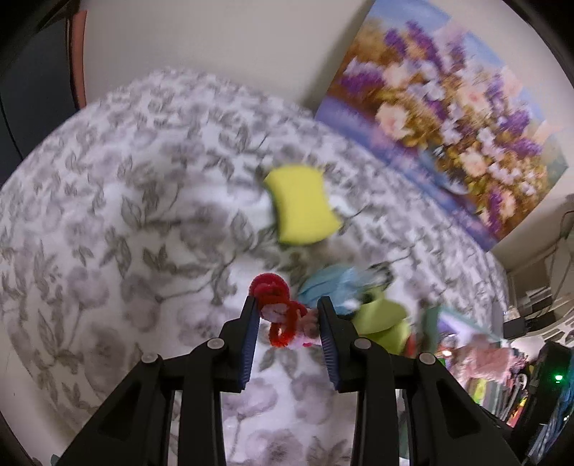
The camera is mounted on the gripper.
**Question:** Looking at this photo, what's the depth of the floral blanket located at (108, 222)? Measure in metres. Use a full sentence.
**Answer:** The depth of the floral blanket located at (108, 222) is 0.208 m.

**Question:** Where along the depth axis is the flower painting located at (448, 118), counting from the camera? Measure in metres. Use a full sentence.
**Answer:** The z-distance from the camera to the flower painting located at (448, 118) is 0.298 m.

**Question:** Which is closer: the spot at (313, 162), the spot at (300, 108)? Use a full sentence.
**Answer:** Of the spot at (313, 162) and the spot at (300, 108), the shallower in depth is the spot at (313, 162).

**Question:** Determine the distance from the flower painting located at (448, 118) to the floral blanket located at (108, 222). Measure in metres. Use a full sentence.
**Answer:** The direct distance between the flower painting located at (448, 118) and the floral blanket located at (108, 222) works out to 0.605 m.

**Question:** i need the depth for the spot at (414, 85)
Measure in metres. Use a full sentence.
**Answer:** Along the camera's viewing axis, the spot at (414, 85) is 0.289 m out.

